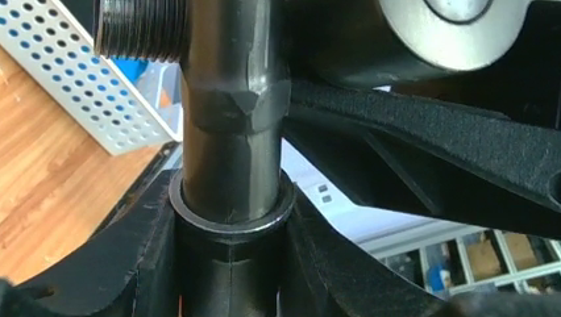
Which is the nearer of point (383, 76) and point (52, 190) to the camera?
point (383, 76)

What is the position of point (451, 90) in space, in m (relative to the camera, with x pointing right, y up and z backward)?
(0.047, 0.019, -0.160)

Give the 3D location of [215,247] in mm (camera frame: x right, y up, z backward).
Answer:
(-13, -17, -109)

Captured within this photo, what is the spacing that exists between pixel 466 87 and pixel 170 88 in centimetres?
54.6

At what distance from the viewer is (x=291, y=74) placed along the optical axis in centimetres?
11.4

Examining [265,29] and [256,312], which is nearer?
[265,29]

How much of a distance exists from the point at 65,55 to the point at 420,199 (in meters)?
0.433

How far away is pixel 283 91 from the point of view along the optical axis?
10.1 cm

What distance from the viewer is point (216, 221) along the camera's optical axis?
4.29 inches

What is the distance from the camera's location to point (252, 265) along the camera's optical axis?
0.369ft

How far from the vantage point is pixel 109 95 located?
0.541 m

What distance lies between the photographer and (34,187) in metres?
0.486

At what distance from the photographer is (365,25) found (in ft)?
0.288

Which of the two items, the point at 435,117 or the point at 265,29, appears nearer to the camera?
the point at 265,29

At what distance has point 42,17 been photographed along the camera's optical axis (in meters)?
0.471

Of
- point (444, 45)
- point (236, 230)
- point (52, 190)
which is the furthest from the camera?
point (52, 190)

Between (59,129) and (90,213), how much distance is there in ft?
0.290

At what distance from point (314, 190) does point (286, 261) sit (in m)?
0.819

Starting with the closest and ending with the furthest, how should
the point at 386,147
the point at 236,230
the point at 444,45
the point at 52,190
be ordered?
the point at 444,45, the point at 236,230, the point at 386,147, the point at 52,190

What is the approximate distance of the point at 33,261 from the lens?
459mm

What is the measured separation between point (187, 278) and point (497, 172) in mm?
65

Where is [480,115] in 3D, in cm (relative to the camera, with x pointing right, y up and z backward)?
(4.1, 0.9, -12.1)
